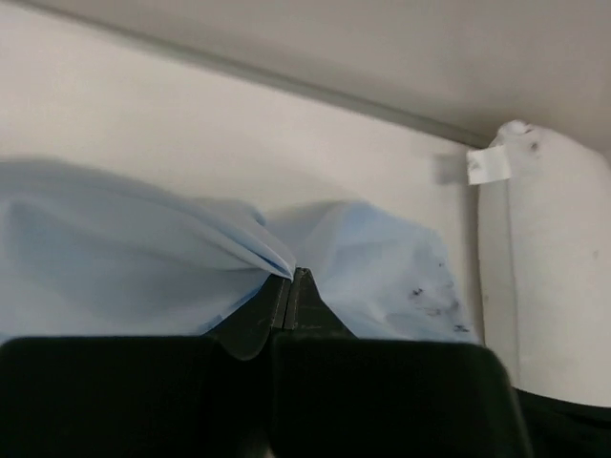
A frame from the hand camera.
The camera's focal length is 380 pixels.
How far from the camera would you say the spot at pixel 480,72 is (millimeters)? 442 millimeters
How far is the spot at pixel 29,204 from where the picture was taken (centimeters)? 26.3 centimeters
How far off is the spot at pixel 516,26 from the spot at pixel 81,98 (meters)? 0.409 meters
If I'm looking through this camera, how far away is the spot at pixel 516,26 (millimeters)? 357 millimeters
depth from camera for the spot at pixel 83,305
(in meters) 0.281 meters
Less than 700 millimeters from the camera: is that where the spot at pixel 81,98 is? Yes
